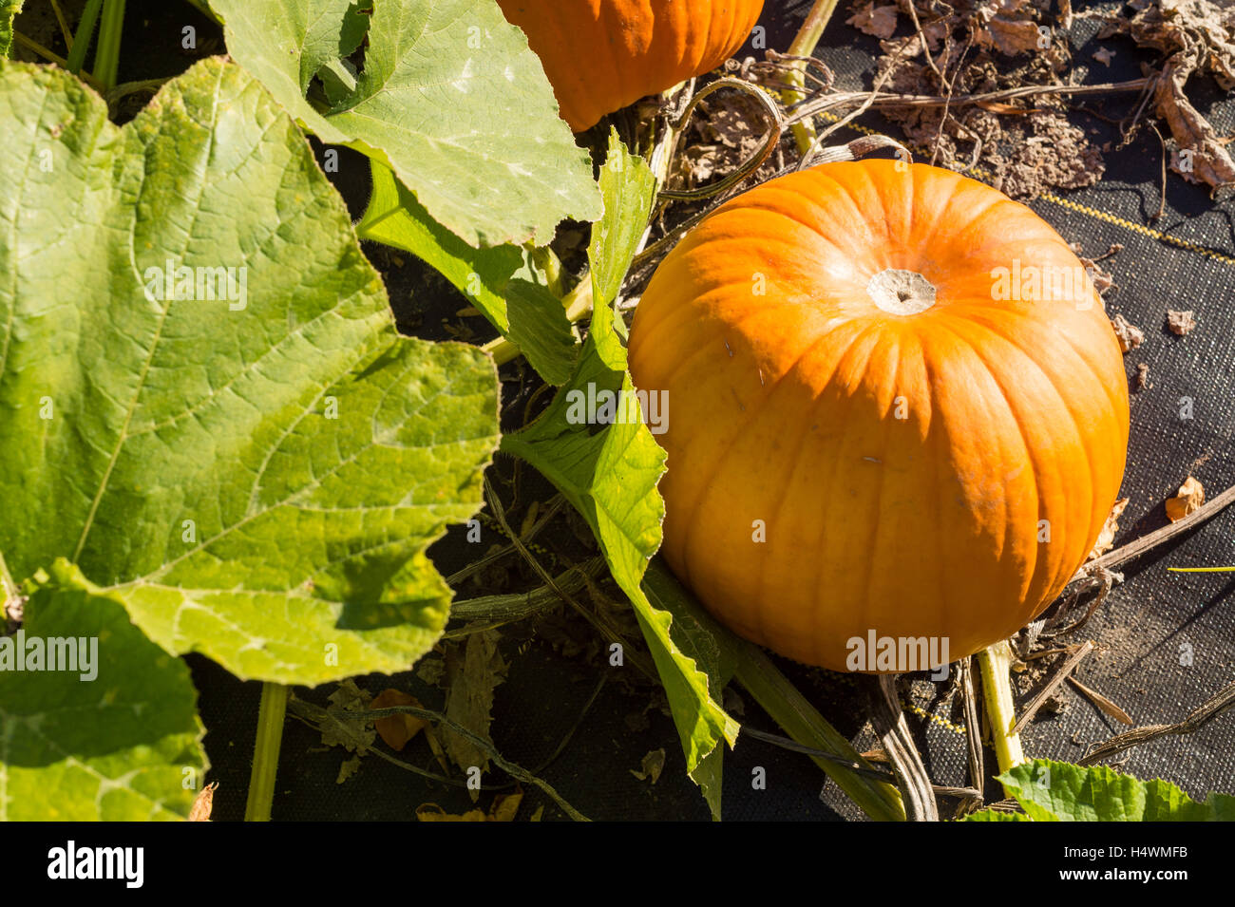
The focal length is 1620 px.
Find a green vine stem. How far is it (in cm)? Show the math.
Location: (815, 734)
Edges: (740, 656), (898, 821)
Apparent size = √((898 - 740)² + (821 - 656)²) = 228 px
Actual size ≈ 12.1 cm
Depth = focal length × actual size / apparent size = 1620 × 12.1 / 228 = 86.0 cm
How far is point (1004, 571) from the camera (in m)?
0.793
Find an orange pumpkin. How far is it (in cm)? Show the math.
Location: (878, 412)
Edges: (807, 172), (956, 656)
Apparent size = √((956 - 807)² + (656 - 172)²) = 506 px
Actual size ≈ 25.0 cm
Depth = focal length × actual size / apparent size = 1620 × 25.0 / 506 = 80.0 cm
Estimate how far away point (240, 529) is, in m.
0.660
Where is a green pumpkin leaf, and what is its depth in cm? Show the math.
Location: (625, 485)
Edges: (616, 140), (690, 766)
Apparent size = √((690 - 616)² + (766 - 140)²) = 630 px
Actual size ≈ 29.4 cm
Depth = focal length × actual size / apparent size = 1620 × 29.4 / 630 = 75.6 cm
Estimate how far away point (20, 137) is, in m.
0.651
